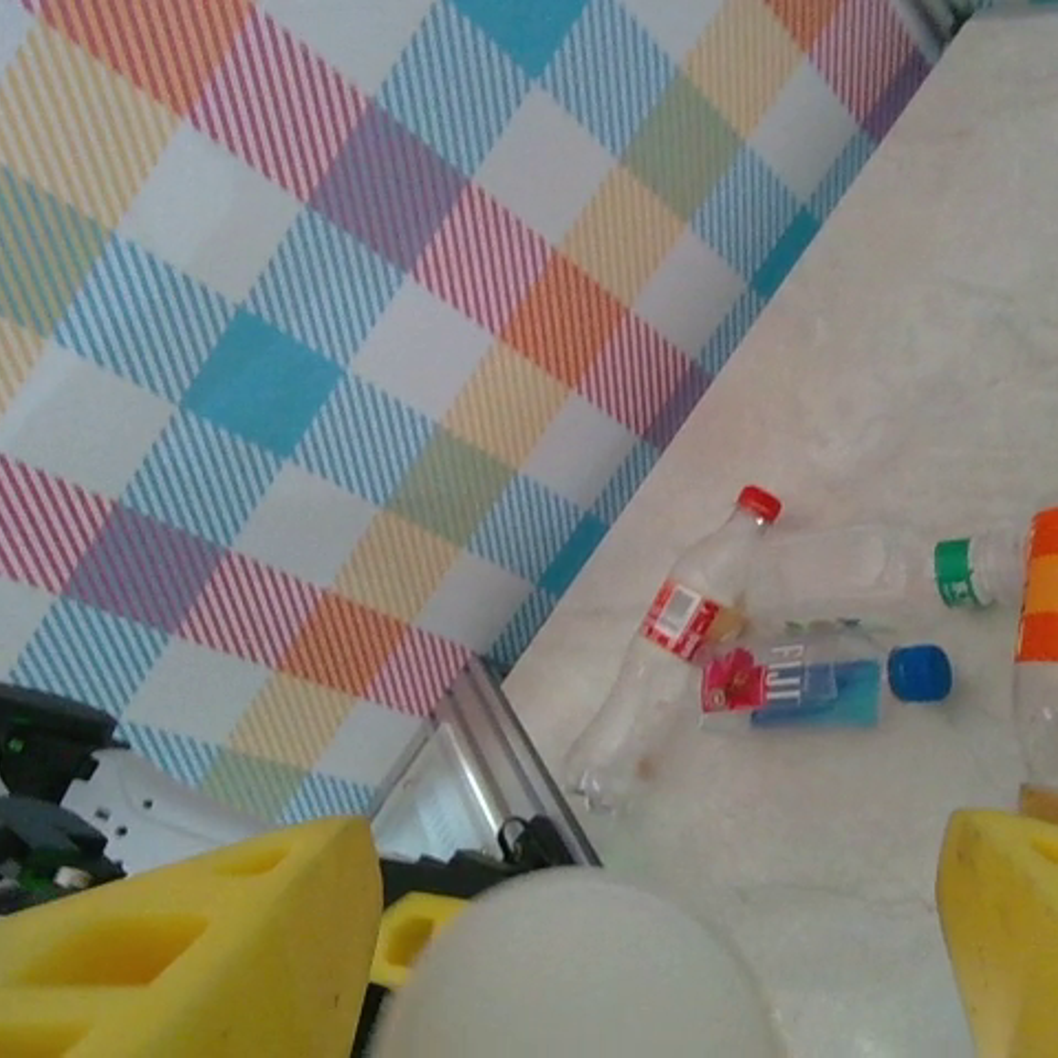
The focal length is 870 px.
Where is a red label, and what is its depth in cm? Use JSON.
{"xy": [679, 618], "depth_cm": 57.0}
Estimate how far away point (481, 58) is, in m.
0.624
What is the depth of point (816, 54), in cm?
74.2
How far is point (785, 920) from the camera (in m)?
0.490
